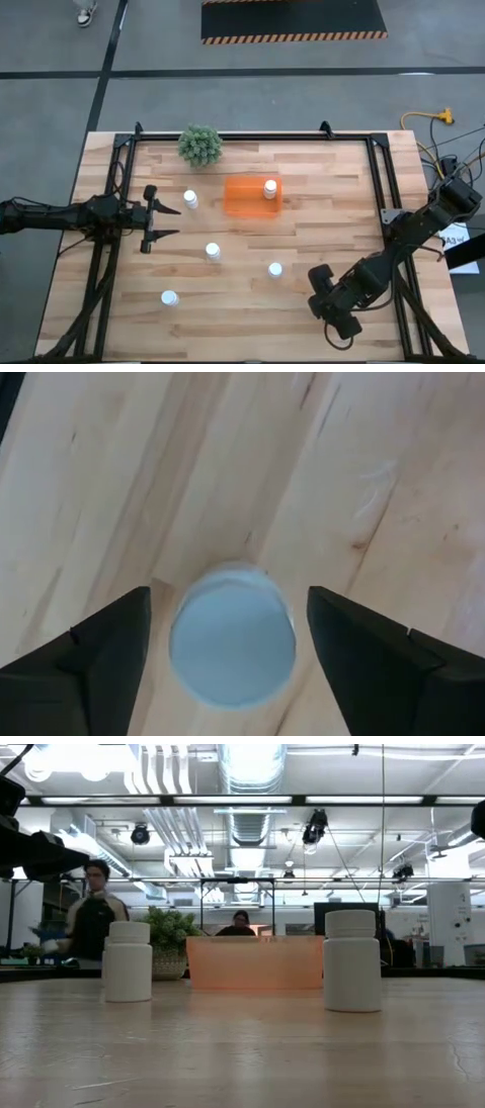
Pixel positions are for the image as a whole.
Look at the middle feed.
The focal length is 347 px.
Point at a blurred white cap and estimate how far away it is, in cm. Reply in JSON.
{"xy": [232, 648], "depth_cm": 10.0}
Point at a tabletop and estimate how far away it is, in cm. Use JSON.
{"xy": [419, 516], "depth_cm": 16.2}
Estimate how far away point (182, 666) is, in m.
0.102
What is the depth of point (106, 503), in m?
0.181
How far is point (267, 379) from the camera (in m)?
0.170
